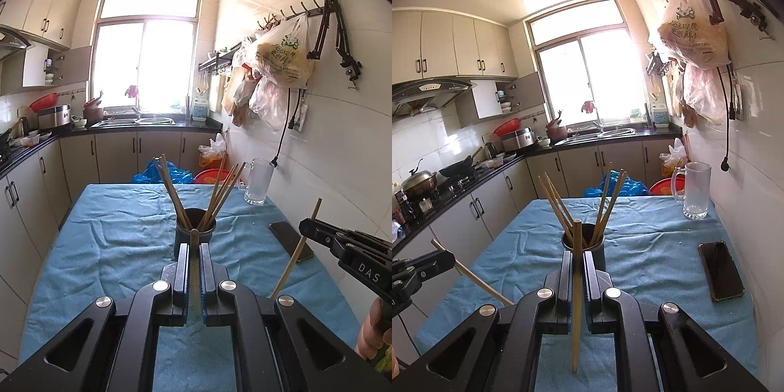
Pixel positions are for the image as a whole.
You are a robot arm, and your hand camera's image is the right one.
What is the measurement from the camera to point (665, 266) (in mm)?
359

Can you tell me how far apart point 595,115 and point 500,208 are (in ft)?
4.651

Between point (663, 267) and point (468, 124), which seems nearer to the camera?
point (663, 267)

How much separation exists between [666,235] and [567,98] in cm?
202.0

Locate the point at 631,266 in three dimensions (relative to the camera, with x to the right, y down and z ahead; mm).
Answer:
(97, 153, 377)

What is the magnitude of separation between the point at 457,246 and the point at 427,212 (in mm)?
298

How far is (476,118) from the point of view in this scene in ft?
4.573

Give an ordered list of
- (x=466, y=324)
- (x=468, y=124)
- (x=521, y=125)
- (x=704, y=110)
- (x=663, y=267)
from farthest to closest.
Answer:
(x=521, y=125)
(x=468, y=124)
(x=704, y=110)
(x=663, y=267)
(x=466, y=324)

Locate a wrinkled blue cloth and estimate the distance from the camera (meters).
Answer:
(653, 256), 0.389 meters

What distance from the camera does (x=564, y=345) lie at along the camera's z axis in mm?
233

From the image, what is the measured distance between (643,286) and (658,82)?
180.4 centimetres

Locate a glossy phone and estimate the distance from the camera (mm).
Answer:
[721, 273], 288 mm

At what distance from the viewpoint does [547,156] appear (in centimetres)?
165.6

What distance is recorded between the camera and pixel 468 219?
1040 mm

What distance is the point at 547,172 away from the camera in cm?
173.2

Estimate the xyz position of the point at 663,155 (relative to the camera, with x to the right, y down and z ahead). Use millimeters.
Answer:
(553, -298, 1255)

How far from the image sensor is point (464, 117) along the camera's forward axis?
1407 millimetres

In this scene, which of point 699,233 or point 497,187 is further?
point 497,187

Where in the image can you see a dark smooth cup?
[598,250]

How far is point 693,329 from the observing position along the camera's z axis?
0.050 meters
